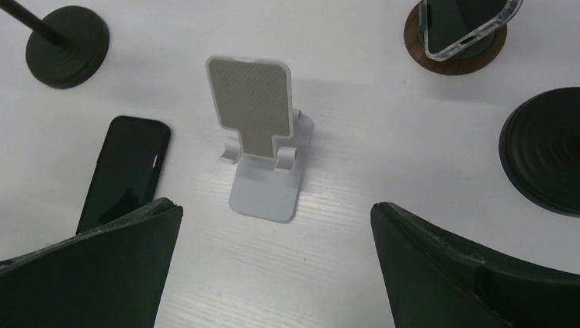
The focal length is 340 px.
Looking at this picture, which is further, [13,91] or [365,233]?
[13,91]

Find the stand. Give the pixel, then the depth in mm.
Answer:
(260, 130), 273 mm

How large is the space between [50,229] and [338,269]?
0.325m

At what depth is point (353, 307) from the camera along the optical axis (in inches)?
11.69

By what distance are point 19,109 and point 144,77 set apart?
17.9 cm

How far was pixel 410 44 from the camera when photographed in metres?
0.340

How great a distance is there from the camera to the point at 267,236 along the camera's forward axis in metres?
0.325

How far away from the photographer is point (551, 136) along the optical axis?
289 millimetres

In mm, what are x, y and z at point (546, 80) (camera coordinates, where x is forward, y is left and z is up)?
(314, -237, 77)

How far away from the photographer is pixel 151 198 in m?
0.351

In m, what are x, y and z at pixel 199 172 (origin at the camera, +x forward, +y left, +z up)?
(0.353, 0.096, -0.009)

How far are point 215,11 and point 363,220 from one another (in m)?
0.296

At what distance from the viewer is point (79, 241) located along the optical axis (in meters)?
0.090

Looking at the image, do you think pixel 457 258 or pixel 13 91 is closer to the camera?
pixel 457 258

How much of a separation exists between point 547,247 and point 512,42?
19.4 cm

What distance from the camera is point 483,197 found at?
30.0 cm

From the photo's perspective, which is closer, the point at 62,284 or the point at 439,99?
the point at 62,284

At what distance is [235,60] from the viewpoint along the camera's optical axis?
23.3 centimetres
